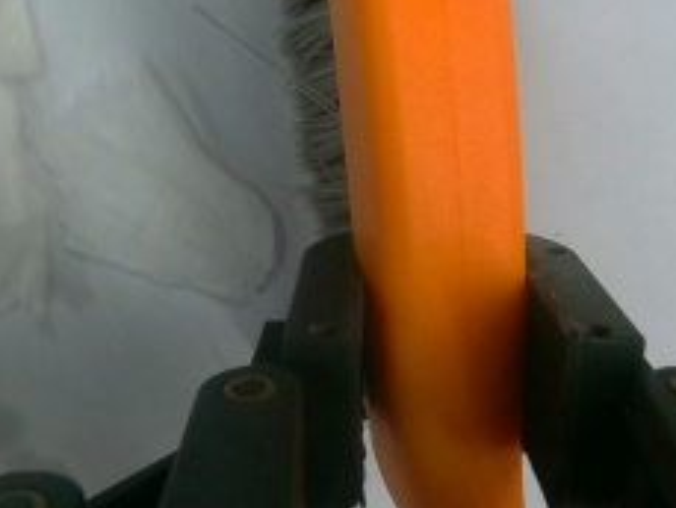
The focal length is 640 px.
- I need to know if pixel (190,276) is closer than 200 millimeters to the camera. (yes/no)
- yes
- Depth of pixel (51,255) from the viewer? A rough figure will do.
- 136 millimeters
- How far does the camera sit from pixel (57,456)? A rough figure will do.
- 138 millimeters
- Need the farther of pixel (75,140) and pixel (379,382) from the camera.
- pixel (75,140)
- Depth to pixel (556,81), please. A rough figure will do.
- 175 millimeters
